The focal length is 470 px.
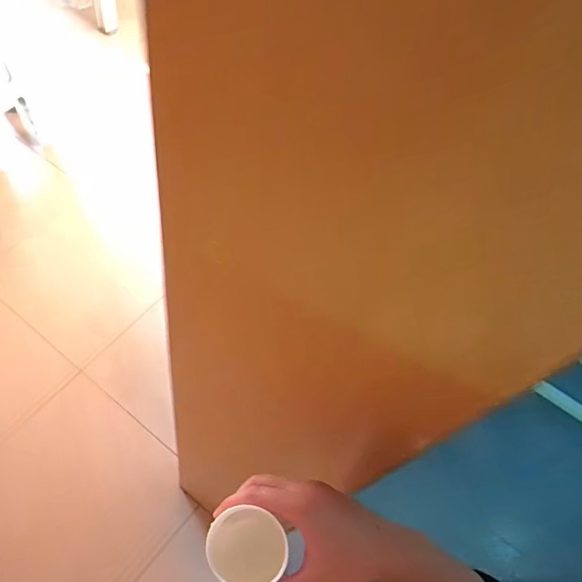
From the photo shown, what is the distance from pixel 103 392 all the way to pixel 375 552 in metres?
1.248

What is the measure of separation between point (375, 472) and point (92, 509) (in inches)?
42.72

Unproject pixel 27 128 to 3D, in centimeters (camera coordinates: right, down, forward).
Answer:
(-106.6, -64.2, 179.5)

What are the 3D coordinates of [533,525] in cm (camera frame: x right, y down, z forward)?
(47.4, 48.7, 101.0)

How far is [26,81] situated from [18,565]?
1.665 meters

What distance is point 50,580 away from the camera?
105.0 centimetres

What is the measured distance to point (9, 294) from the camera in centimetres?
167.6

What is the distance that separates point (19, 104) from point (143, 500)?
1.553 metres

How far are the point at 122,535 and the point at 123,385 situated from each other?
491 mm

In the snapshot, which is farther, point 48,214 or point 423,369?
point 48,214

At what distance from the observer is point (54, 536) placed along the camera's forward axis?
1125mm

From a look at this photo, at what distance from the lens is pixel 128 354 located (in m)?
1.484

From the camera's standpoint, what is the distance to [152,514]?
1189 millimetres

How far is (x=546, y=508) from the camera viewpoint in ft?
3.106

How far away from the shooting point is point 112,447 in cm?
130.0

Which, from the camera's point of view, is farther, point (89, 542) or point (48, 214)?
point (48, 214)

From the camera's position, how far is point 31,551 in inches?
42.77

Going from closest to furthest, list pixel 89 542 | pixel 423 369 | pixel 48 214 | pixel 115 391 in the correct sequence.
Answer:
pixel 423 369
pixel 89 542
pixel 115 391
pixel 48 214

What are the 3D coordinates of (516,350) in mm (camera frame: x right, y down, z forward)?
(133, 41, 322)

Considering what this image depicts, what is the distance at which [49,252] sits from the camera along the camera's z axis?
5.633 ft

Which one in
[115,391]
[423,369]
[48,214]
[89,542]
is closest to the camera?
[423,369]

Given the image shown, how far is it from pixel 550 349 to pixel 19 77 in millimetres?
1964

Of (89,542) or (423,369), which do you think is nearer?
(423,369)
